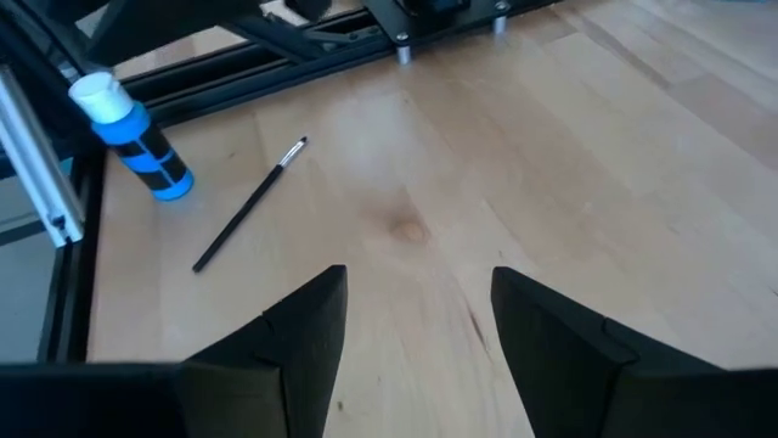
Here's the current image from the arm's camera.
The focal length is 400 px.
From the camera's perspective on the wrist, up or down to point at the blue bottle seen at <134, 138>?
It's up.

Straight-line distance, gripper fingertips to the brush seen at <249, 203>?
It's 227 mm.

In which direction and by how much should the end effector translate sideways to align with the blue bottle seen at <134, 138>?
Best guess: 184 mm left.

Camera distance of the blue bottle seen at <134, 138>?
Roughly 268 mm from the viewpoint.

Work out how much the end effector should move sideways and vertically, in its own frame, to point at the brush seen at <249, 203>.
It's 116 mm left and 42 mm down in the gripper's frame.

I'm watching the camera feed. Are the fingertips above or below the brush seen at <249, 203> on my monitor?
In the picture, the fingertips are below the brush seen at <249, 203>.

